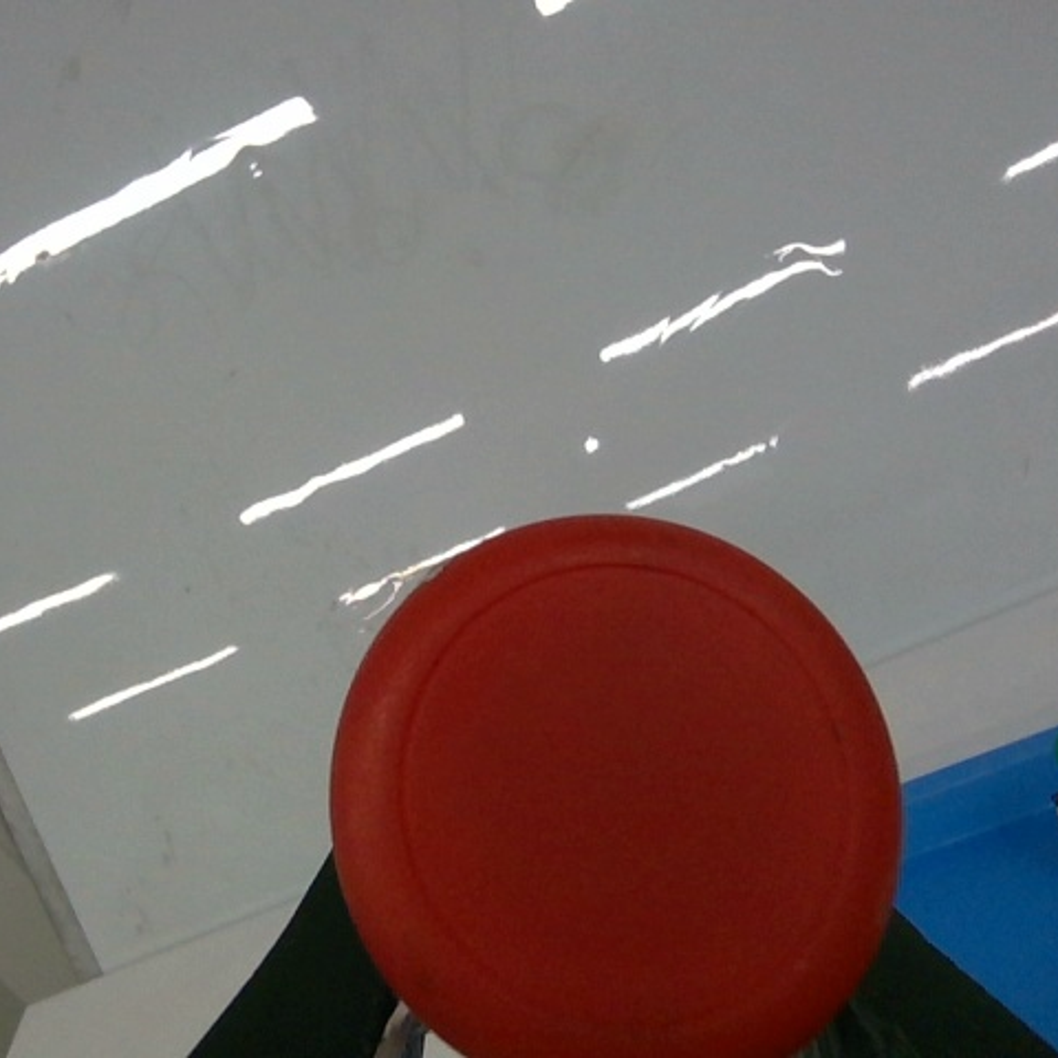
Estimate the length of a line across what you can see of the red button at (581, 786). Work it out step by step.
Actual size ≈ 4.0 cm
Endpoints: (331, 786), (900, 786)
Size in the image = 900 - 331 = 569 px
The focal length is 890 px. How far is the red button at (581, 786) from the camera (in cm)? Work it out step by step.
Distance = focal length × actual size / size in the image = 890 × 4.0 / 569 = 6.3 cm
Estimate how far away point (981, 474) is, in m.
0.610
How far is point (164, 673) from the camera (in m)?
0.672
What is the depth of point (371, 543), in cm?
64.7
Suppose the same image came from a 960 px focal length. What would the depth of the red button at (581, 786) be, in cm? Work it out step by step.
Distance = focal length × actual size / size in the image = 960 × 4.0 / 569 = 6.7 cm
